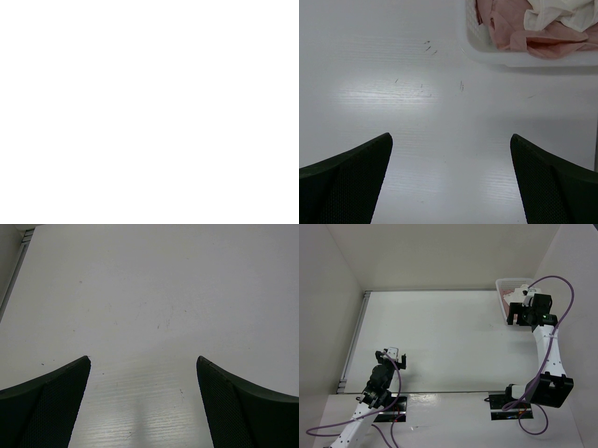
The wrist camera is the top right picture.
Q: Looking down from my wrist, is the white clothing @ (563,8) off to my left? Reply YES or NO.
A: NO
Q: I need the approach-axis distance from the fingertips to the white clothing @ (563,8). I need it in centimeters.
A: ~18.7 centimeters
Q: How far would my fingertips travel in a straight line to get to the white lattice basket @ (535,60), in centimeters?
A: ~15.9 centimeters
Q: Does the direction the gripper faces take it within 4 centimeters of the pink garment @ (506,14)? Reply YES or NO.
A: NO
Q: How far should I advance the hand so its fingertips are level with the pink garment @ (506,14), in centimeters?
A: ~19.4 centimeters
